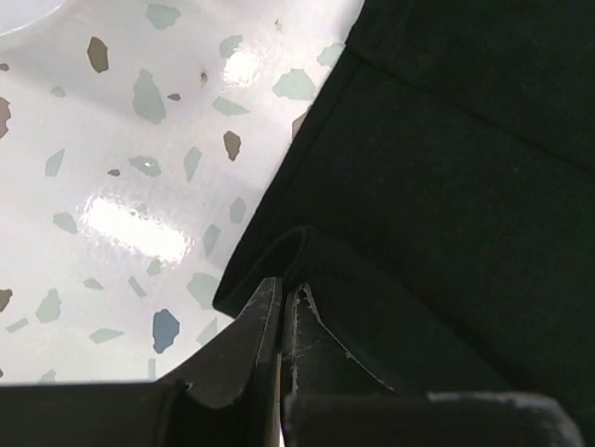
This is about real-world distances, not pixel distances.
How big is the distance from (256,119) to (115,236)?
0.268ft

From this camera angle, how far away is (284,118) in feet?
0.668

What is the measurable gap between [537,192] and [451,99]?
58 mm

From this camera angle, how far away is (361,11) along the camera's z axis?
195 mm

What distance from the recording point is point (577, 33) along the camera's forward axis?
195 mm

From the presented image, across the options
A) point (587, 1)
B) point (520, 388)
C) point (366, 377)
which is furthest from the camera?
point (520, 388)

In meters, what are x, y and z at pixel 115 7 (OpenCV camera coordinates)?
(-0.074, -0.088, 0.192)

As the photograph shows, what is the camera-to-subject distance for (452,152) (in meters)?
0.205

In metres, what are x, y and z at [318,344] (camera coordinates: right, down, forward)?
(0.004, 0.024, 0.094)

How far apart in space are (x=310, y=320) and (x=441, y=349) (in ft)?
0.441

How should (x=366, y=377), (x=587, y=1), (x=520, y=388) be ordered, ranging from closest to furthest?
(x=366, y=377)
(x=587, y=1)
(x=520, y=388)

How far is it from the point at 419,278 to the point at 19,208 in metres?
0.181

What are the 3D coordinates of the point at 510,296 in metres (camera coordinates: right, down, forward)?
(0.102, 0.035, 0.221)

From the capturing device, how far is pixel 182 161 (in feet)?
0.677

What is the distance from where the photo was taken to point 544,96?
0.199 metres

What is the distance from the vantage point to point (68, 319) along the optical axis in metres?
0.220

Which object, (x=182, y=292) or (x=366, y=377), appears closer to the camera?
(x=366, y=377)

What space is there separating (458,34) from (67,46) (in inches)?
6.42

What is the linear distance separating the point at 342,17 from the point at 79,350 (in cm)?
19.1

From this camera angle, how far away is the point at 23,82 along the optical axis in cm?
19.7

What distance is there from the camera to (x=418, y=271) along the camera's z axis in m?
0.219

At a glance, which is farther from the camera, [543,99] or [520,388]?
[520,388]

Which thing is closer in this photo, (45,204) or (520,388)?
(45,204)
